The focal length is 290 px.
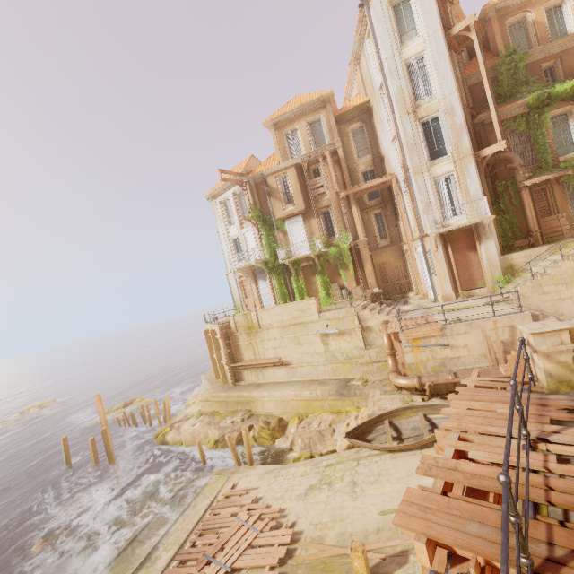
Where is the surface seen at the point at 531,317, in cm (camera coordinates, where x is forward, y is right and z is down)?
(1239, 1055, 134)

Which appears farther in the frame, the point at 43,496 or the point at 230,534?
the point at 43,496

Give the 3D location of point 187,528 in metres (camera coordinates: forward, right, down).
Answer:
(13.13, -4.53, 11.06)

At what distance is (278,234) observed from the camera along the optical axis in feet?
86.3

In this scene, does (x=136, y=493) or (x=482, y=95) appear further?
(x=482, y=95)

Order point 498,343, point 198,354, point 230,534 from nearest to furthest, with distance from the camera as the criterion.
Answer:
point 230,534, point 498,343, point 198,354

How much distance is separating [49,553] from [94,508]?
9.39 ft

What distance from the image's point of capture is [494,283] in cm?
1725

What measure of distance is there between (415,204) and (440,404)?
12444 millimetres

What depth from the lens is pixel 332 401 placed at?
58.1 feet

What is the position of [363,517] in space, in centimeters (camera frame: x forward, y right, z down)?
(984, 263, 788)

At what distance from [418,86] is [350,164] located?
7.74 m

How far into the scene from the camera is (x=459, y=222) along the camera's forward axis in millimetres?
18094

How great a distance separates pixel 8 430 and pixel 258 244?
46915 mm

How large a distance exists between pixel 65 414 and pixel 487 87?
199 feet

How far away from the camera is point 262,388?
21266 millimetres

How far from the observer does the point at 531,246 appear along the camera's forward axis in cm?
1812

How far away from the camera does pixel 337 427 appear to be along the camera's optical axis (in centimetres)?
1639

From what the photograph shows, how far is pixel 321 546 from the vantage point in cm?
937

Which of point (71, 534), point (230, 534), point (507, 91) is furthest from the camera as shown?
point (507, 91)

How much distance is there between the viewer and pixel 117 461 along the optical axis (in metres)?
23.9

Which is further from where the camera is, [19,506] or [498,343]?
[19,506]

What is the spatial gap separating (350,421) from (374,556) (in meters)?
7.42
